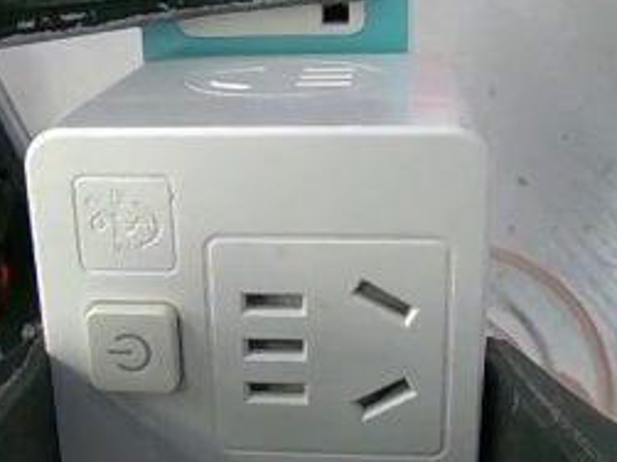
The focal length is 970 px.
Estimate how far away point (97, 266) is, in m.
0.124
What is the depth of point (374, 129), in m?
0.115
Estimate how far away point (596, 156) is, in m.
0.302
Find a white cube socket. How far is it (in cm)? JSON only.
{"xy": [259, 227], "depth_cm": 11.9}
